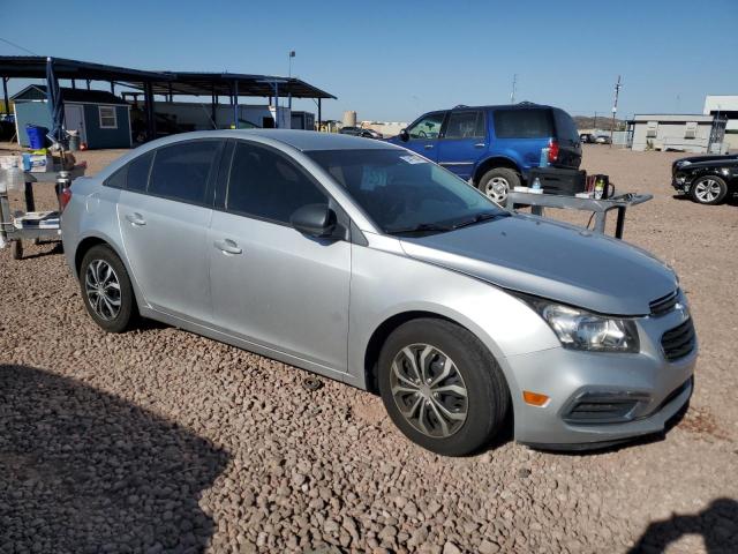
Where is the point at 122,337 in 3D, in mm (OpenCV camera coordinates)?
(-1962, 482, 4543)

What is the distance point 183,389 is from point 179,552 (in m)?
1.52

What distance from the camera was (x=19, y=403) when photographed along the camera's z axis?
3504 millimetres

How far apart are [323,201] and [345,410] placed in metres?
1.29

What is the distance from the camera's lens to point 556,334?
2.65 metres

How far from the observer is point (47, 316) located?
16.4ft

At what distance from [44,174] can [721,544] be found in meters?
7.65

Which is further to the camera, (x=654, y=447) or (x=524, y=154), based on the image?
(x=524, y=154)

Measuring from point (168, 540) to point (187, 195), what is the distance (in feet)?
7.68

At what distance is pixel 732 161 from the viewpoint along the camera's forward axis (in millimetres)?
13109

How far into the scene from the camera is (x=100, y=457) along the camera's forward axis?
297 cm

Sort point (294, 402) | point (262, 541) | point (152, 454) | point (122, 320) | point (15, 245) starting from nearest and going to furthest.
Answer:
point (262, 541)
point (152, 454)
point (294, 402)
point (122, 320)
point (15, 245)

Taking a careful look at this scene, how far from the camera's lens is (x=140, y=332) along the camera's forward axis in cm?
462

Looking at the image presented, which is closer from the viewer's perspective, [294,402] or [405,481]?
[405,481]

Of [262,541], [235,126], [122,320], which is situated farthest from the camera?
[235,126]

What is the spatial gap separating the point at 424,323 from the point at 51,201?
11125 mm

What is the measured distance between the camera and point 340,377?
11.0ft

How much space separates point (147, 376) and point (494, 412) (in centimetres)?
241

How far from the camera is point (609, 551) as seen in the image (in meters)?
2.43

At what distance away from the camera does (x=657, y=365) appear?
107 inches

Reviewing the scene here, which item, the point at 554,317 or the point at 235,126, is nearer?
the point at 554,317

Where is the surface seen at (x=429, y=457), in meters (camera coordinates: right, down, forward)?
(0.32, 0.96, 3.05)

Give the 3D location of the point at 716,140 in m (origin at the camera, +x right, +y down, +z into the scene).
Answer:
(30.41, -11.95, 49.88)
